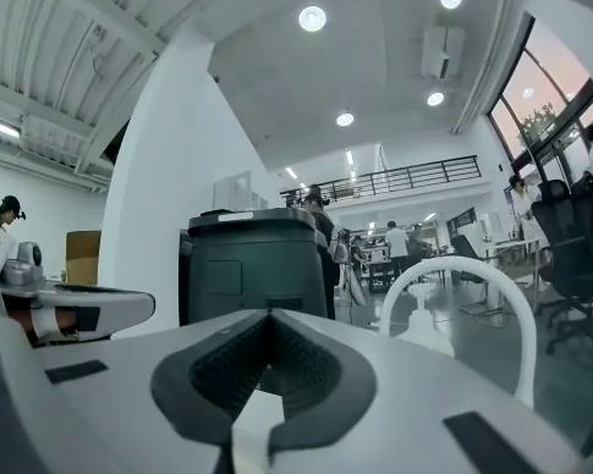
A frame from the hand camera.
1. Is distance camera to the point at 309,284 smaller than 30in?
Yes
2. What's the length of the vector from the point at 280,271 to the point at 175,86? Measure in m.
~0.959m
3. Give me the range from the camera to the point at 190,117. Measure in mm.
~685mm
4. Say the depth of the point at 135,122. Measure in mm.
~501mm
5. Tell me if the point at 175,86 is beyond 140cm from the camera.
No
